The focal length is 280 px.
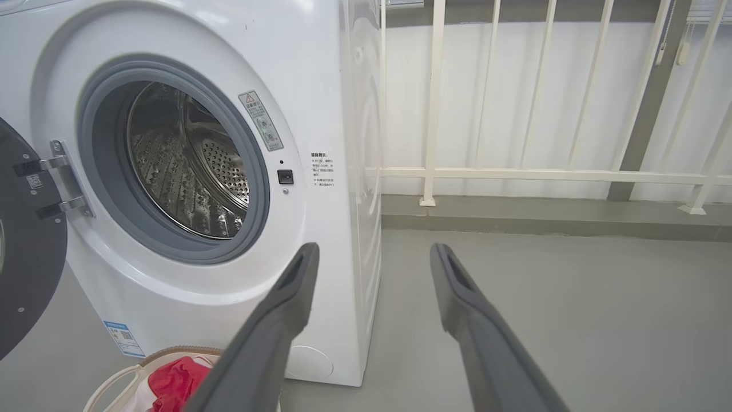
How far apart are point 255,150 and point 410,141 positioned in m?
0.89

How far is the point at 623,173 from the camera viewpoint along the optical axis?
3.712ft

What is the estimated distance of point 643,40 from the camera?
0.99 meters

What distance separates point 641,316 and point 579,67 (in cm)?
87.4

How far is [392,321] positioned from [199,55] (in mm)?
681

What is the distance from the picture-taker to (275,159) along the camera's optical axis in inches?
15.58

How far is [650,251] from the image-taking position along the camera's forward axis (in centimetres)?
96.0

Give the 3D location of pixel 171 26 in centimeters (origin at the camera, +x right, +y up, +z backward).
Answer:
(-23.6, 22.0, -33.7)

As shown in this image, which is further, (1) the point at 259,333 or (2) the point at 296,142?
(2) the point at 296,142

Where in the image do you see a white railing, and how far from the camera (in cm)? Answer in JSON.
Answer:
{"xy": [514, 171], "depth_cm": 114.1}

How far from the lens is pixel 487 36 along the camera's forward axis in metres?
1.03

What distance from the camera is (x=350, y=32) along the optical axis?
337 mm

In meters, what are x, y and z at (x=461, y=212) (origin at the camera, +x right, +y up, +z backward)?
(0.419, -0.031, -1.200)

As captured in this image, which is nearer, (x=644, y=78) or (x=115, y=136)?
(x=115, y=136)

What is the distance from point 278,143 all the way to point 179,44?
168 mm

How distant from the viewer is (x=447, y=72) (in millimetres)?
1089

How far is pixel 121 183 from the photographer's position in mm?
489

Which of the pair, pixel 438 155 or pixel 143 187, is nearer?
pixel 143 187
